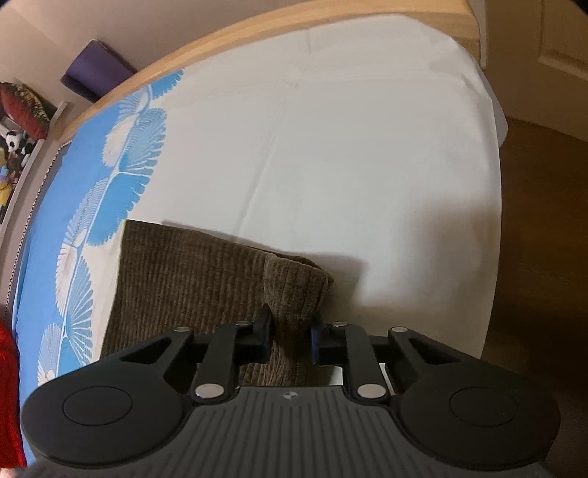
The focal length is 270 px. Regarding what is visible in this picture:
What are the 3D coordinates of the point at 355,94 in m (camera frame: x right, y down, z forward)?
(0.056, -0.141, 0.222)

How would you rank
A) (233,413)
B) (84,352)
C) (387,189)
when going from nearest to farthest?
(233,413) < (387,189) < (84,352)

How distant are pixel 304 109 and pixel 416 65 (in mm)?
123

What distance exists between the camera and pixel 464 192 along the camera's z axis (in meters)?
0.16

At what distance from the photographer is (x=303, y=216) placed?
0.667 feet

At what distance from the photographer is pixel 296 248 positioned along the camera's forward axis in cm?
19.7

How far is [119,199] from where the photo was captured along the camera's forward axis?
13.75 inches

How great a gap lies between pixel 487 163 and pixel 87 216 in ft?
1.88

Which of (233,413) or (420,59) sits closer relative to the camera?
(233,413)

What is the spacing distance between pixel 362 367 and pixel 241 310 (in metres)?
0.14

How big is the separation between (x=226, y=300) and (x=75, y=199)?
0.55 m

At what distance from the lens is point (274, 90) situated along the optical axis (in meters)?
0.27

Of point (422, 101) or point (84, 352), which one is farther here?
point (84, 352)

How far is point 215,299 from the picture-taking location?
0.654ft

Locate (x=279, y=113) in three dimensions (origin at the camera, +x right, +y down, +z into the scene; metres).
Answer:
(-0.014, -0.134, 0.254)

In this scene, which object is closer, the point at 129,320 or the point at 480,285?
the point at 480,285

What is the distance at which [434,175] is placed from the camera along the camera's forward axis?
17.0 centimetres

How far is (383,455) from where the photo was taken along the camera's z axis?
0.04 metres

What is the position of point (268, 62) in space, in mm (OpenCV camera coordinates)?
(-33, -235, 292)

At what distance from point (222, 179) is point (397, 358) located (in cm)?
22.6

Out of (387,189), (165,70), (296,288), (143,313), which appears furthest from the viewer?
(165,70)

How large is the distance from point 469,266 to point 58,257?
2.224ft

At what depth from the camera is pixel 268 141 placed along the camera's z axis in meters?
0.25
